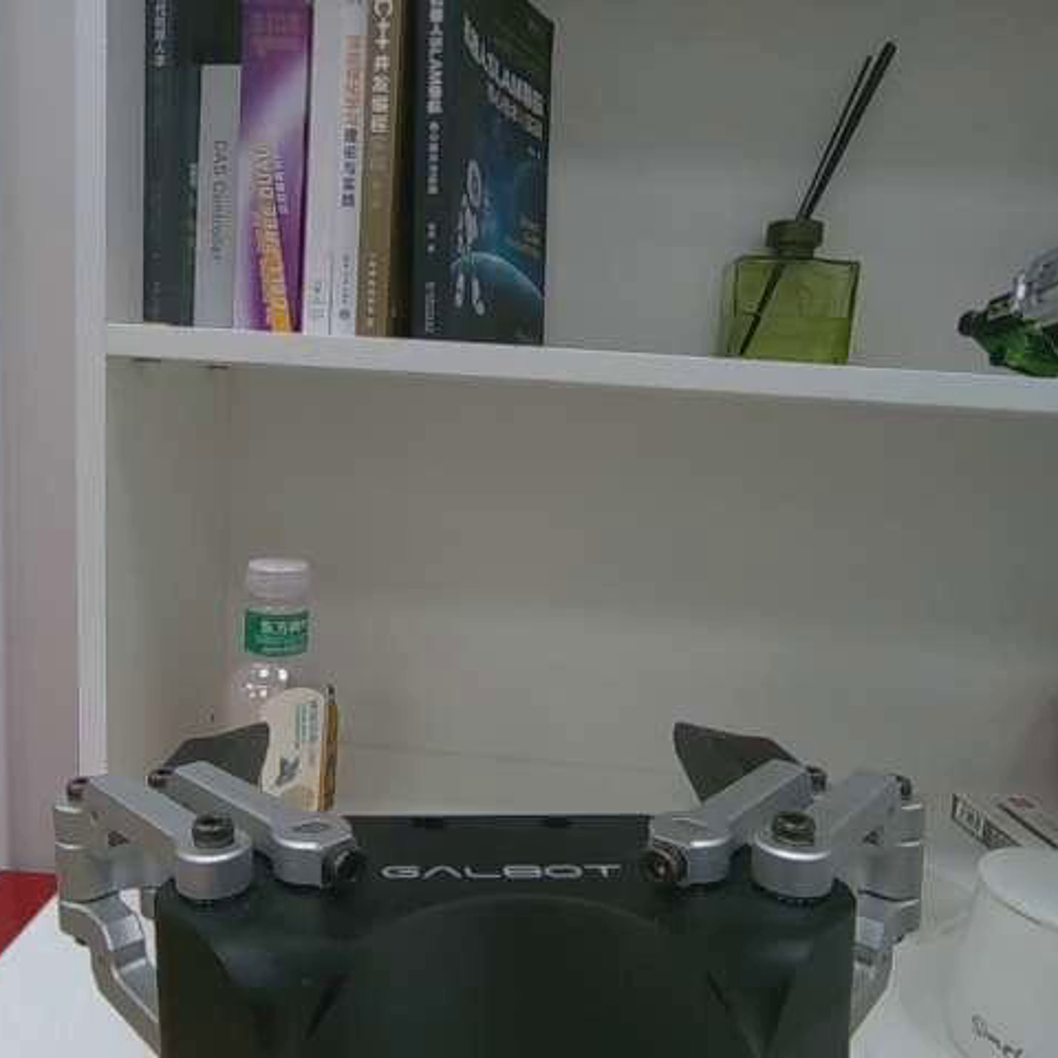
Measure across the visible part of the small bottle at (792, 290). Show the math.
Actual span ≈ 9.2 cm
Opposite edges: (725, 283), (857, 297)
Span in pixels = √((857 − 725)² + (297 − 283)²) = 133 px
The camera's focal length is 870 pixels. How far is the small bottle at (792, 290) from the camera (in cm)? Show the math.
Depth = focal length × actual span ÷ span in pixels = 870 × 9.2 ÷ 133 = 60.2 cm
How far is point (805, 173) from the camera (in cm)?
64.9
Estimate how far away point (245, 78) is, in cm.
51.5
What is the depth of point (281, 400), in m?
0.711
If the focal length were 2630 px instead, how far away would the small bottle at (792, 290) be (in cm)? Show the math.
Depth = focal length × actual span ÷ span in pixels = 2630 × 9.2 ÷ 133 = 181.9 cm
